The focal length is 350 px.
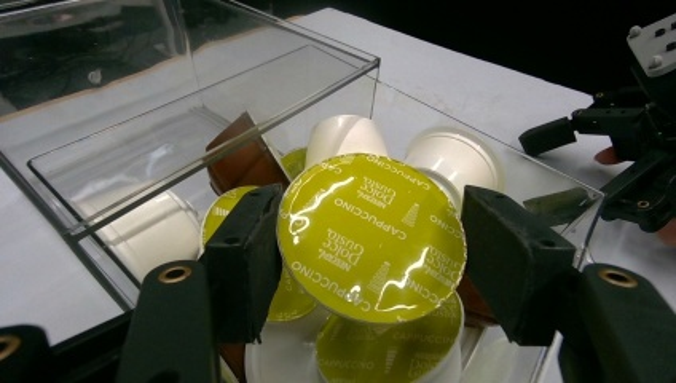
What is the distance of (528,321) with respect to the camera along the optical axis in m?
0.07

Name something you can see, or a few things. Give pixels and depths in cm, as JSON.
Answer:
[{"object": "coffee capsule", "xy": [372, 236], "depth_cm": 9.1}]

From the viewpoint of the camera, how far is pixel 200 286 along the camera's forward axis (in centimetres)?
6.5

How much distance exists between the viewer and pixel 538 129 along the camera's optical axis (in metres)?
0.38

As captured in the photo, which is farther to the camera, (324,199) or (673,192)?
(673,192)

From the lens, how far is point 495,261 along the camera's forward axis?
0.08 meters

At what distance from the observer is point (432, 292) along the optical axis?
0.09 meters

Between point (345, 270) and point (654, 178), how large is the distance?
0.30 meters

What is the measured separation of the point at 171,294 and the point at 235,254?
1.4 cm

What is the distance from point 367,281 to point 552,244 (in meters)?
0.04

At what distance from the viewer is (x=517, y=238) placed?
0.08 metres

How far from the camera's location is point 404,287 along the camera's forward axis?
86 millimetres

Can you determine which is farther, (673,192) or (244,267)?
(673,192)

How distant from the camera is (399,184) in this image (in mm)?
100

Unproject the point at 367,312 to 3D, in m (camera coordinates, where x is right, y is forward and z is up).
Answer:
(0.007, 0.082, -0.029)

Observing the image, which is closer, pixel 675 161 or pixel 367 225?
pixel 367 225

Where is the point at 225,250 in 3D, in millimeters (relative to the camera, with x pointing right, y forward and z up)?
(-23, 71, -12)

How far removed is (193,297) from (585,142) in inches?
19.36
